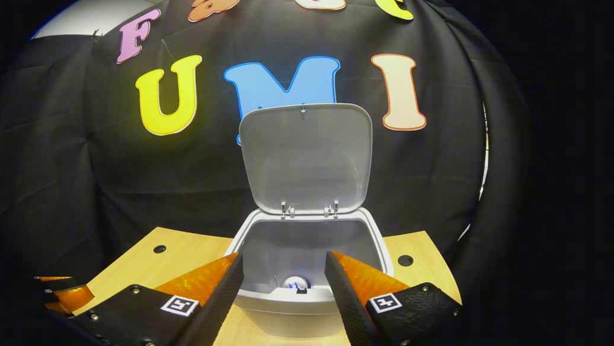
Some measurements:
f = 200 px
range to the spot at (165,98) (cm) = 46.7
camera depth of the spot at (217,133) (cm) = 53.8
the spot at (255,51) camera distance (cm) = 46.4
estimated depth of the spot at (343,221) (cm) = 30.7
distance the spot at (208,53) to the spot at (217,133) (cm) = 32.2
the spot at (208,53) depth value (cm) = 44.4
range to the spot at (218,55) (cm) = 45.4
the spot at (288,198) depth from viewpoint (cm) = 31.2
